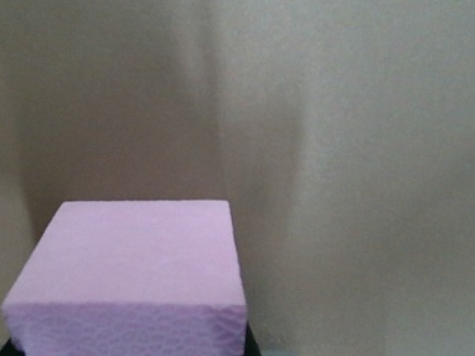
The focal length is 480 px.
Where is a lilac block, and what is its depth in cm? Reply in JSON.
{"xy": [125, 304], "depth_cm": 11.4}
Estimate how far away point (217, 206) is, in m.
0.16
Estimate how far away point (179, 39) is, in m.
0.15
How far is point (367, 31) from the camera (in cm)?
14.8
